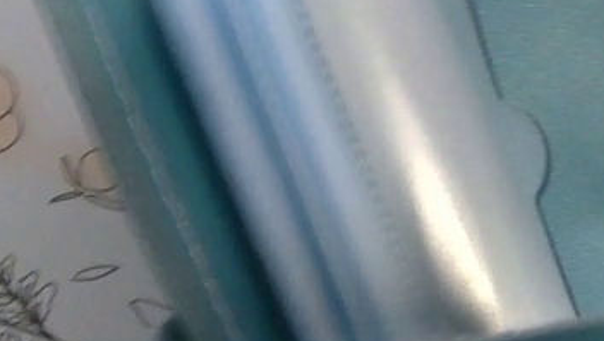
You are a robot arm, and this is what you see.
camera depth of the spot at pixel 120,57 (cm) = 8
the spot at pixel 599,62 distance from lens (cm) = 14
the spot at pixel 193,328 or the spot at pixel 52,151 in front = spot at pixel 193,328
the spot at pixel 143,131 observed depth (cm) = 8
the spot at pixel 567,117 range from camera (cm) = 15
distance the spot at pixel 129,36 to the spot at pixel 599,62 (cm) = 10
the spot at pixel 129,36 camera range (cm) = 8
